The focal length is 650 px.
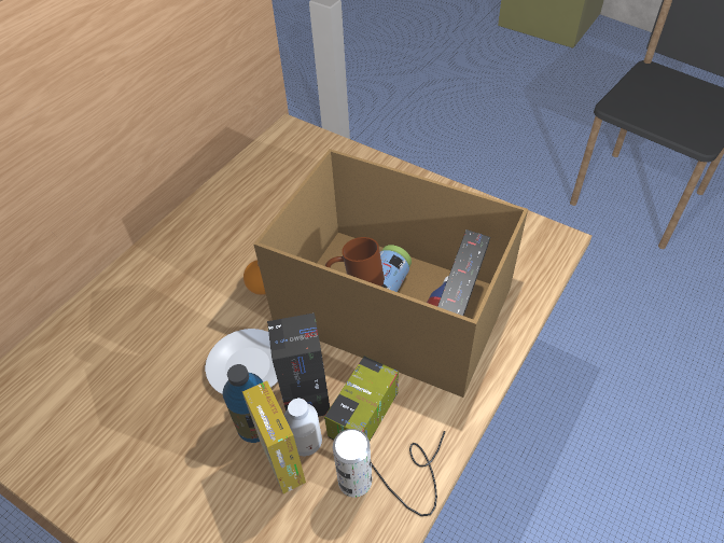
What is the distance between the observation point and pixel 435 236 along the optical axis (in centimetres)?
122.7

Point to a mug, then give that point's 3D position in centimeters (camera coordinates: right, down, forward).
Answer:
(363, 267), at (0.3, -0.7, 111.7)

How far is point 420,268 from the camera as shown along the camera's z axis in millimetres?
1286

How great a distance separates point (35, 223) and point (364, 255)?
1.869 ft

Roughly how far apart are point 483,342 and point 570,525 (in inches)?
38.39

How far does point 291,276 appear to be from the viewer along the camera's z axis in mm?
1069

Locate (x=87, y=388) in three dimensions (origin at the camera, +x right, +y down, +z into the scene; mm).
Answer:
(-476, 203, 1145)

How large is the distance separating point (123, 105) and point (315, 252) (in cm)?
43.9

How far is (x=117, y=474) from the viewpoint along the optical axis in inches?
41.02

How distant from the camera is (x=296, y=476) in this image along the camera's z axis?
98.8 cm

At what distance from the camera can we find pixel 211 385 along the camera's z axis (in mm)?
1117

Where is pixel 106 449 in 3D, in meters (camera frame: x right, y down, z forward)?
(-0.415, 0.290, 1.070)

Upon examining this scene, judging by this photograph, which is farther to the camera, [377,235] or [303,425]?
[377,235]

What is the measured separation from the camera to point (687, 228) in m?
2.479

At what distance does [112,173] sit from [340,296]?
0.523 meters

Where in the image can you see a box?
(275, 436)

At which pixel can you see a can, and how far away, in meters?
[352,462], 0.900 meters

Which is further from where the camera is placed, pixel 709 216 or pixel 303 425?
pixel 709 216

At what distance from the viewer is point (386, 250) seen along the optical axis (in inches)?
48.52

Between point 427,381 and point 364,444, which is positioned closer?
point 364,444
